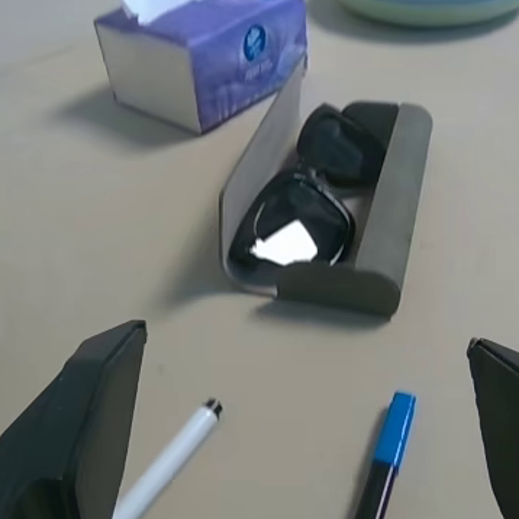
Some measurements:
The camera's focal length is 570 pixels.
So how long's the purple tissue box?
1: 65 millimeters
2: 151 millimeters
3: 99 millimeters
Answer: 2
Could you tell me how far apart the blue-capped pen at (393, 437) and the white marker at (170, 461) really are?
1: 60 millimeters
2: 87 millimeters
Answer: 2
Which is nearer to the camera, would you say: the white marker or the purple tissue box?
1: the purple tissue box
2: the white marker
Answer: 2
